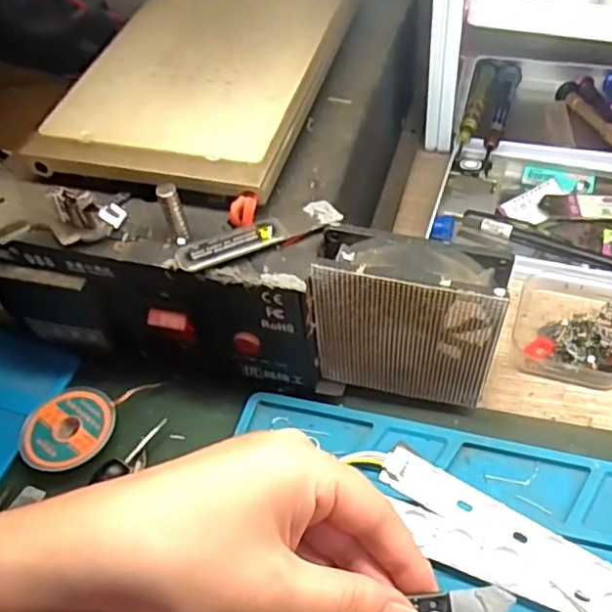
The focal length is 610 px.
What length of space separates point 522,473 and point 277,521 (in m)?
0.131

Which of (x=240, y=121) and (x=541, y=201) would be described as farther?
(x=541, y=201)

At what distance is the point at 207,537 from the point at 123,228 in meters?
0.144

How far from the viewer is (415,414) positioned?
0.302 metres

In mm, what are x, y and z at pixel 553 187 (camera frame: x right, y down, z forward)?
(157, -75, 383)

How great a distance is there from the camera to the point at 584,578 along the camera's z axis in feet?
0.753

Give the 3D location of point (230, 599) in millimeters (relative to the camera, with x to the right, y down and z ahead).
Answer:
(-24, 93, 186)

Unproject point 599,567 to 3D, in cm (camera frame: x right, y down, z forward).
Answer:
(12.1, 10.8, 23.2)

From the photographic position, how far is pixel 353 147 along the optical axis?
30.3 centimetres

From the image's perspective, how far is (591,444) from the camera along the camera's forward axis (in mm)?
278

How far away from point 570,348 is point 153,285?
8.10 inches

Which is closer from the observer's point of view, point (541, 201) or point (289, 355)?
point (289, 355)

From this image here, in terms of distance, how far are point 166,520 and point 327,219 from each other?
13.9 cm

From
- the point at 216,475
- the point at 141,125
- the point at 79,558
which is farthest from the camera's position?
the point at 141,125

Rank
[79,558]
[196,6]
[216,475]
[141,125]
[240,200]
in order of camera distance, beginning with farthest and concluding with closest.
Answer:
[196,6] → [141,125] → [240,200] → [216,475] → [79,558]

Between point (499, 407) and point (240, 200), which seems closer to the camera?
point (240, 200)

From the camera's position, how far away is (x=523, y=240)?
14.40 inches

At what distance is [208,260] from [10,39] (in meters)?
0.320

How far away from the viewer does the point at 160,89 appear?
0.307 metres

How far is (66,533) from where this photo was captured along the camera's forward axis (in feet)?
0.607

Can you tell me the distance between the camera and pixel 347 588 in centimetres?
20.4

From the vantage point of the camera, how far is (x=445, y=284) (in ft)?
0.777

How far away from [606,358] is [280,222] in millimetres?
179
